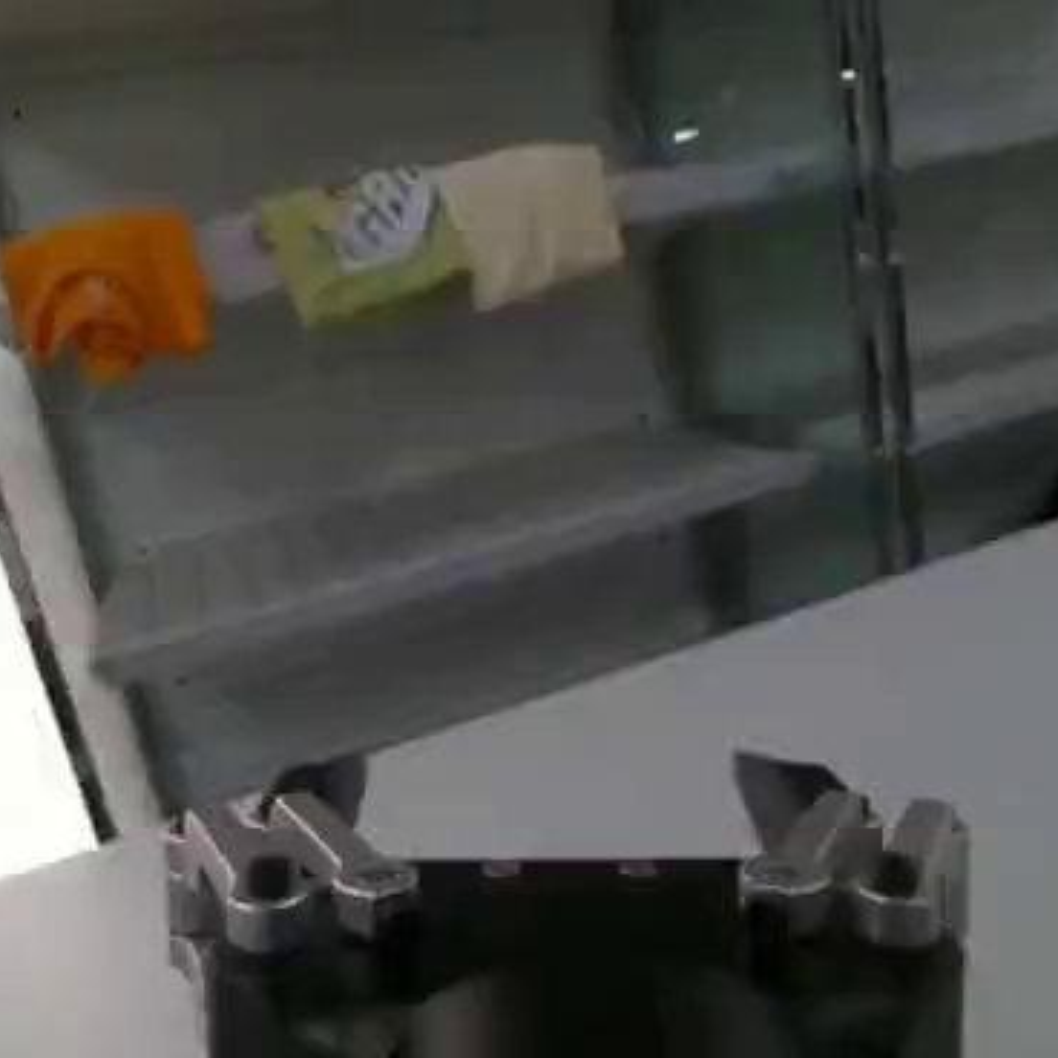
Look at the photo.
> What's the camera's distance to the cloth at (104, 277)?
A. 1.539m
B. 0.916m
B. 0.916m
> Not the length, the width: how wide is the cloth at (104, 277)?
A. 0.180m
B. 0.379m
C. 0.086m
D. 0.796m
A. 0.180m
